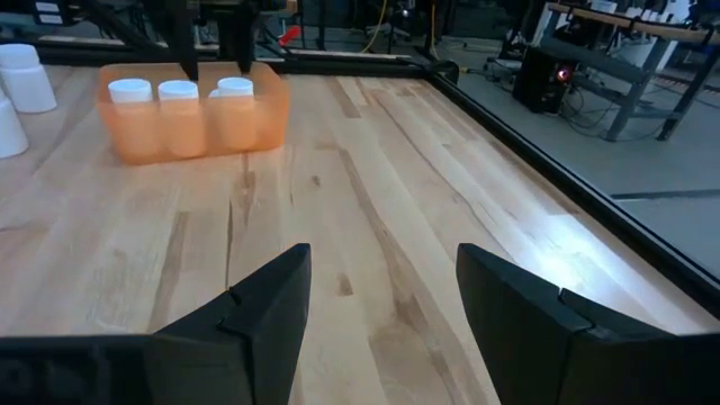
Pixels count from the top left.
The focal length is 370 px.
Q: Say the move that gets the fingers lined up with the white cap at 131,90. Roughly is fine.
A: 22 cm to the left; 3 cm up
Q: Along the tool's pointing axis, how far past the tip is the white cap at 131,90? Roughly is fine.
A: 26 cm
